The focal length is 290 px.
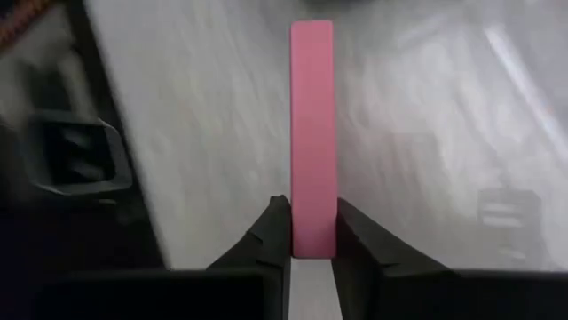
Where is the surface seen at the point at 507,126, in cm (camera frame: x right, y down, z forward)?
(9.0, -1.3, 11.5)

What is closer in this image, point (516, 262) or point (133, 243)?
point (516, 262)

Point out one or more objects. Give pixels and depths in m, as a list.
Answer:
- pink block [312,133]: 0.090 m

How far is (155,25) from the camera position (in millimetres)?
176

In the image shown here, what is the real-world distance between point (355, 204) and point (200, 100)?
0.334 ft

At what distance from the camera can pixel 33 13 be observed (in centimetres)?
21.8

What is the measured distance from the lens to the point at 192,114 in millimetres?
167

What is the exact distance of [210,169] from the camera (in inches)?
6.40

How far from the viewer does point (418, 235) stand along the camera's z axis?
126mm

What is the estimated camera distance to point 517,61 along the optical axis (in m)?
0.11

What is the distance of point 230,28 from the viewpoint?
158 millimetres

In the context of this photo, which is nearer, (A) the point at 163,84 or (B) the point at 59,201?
(B) the point at 59,201

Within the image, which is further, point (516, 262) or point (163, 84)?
point (163, 84)

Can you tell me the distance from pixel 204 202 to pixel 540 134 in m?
0.16

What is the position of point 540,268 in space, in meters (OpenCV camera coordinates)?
(0.101, 0.042, 0.111)

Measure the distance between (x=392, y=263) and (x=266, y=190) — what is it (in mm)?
96

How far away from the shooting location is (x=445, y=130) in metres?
0.12

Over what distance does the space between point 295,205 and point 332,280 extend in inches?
2.79
